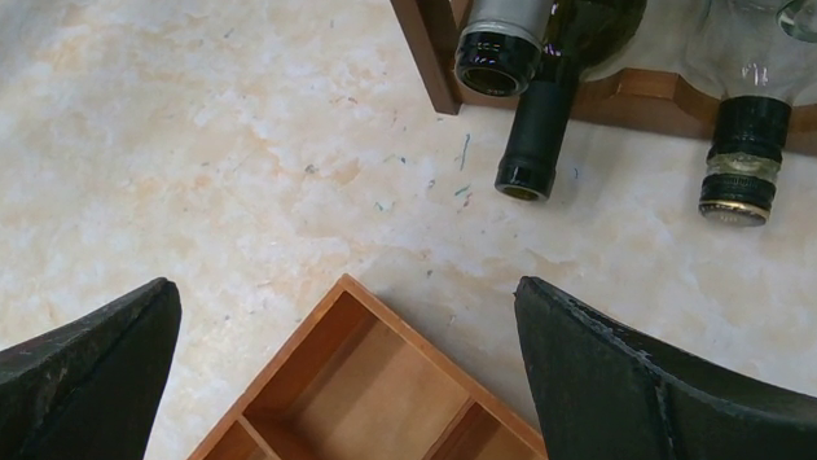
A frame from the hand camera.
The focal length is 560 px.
Q1. Pushing the bottle seen at (597,12) from its left side in the image, would it travel toward the edge or the middle of the photo?
A1. the edge

Q2. If the wrist turned the camera toward the bottle seen at (597,12), would it be turning left or right?
A2. right

